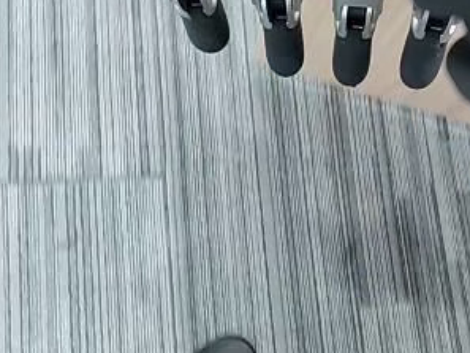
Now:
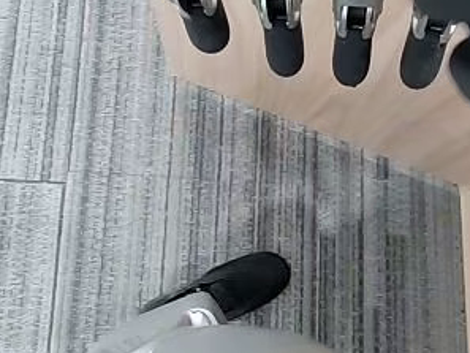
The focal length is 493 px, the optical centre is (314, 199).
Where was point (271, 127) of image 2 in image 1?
[340, 104]
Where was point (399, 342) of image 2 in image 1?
out of view
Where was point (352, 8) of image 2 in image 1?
on the gripper
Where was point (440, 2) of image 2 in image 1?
on the gripper
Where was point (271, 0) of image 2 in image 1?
on the gripper
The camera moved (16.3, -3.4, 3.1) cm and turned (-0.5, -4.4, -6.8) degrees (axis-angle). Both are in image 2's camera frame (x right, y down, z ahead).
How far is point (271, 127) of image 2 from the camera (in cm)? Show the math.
In image 1: (340, 104)
Lens distortion: small
Corrected for the turn = (340, 104) rotated by (0.5, 4.4, 6.8) degrees = (390, 105)
Shift in x = 390 − 271 = 119 px
Pixels from centre = 390 − 314 = 76 px
Depth = (focal length × move right − pixels from centre × move ahead) ÷ shift = (493 × 16.3 − 76 × 3.1) ÷ 119 = (8035.9 − 235.6) ÷ 119 = 7800.3 ÷ 119 = 65.5 cm
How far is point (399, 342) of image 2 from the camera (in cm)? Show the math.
In image 1: out of view, so can't triangulate
Estimated depth ≈ 64.8 cm
